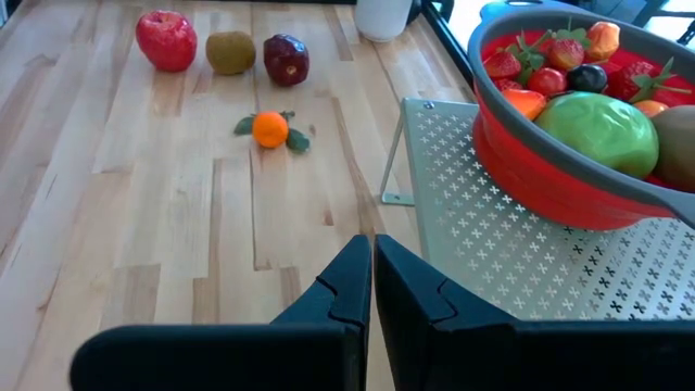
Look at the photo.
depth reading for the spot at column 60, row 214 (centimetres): 35.8
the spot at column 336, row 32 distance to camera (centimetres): 64.2
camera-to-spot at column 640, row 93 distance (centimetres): 26.3
